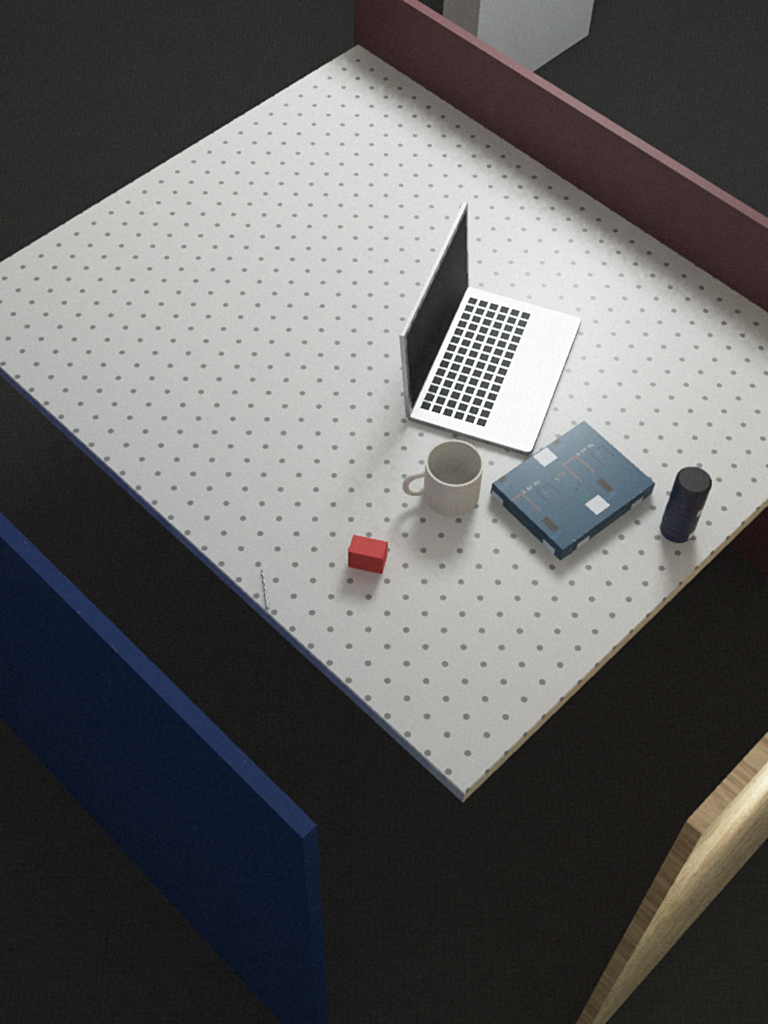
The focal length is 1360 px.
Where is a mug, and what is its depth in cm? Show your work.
Pixel: (450, 478)
Edge pixels: (430, 507), (469, 444)
Size in pixels = sqrt((469 - 430)^2 + (507 - 444)^2) = 74 px
Real size ≈ 11.4 cm
Depth = focal length * real size / size in pixels = 1360 * 11.4 / 74 = 209.5 cm
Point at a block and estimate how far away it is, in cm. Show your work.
Pixel: (367, 554)
Edge pixels: (348, 550), (386, 558)
Size in pixels = sqrt((386 - 348)^2 + (558 - 550)^2) = 39 px
Real size ≈ 5.8 cm
Depth = focal length * real size / size in pixels = 1360 * 5.8 / 39 = 202.3 cm
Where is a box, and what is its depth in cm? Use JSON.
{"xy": [572, 489], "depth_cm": 209.0}
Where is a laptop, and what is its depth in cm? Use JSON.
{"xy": [480, 355], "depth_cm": 226.1}
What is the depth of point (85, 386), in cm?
222.4
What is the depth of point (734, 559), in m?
2.814
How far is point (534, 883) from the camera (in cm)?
241.8
